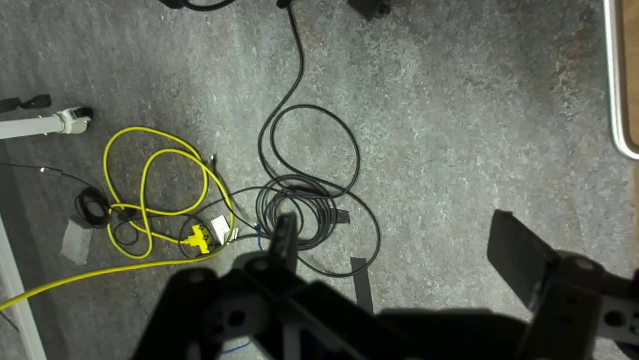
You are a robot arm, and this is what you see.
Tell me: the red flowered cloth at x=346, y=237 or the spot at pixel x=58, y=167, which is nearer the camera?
No red flowered cloth in view.

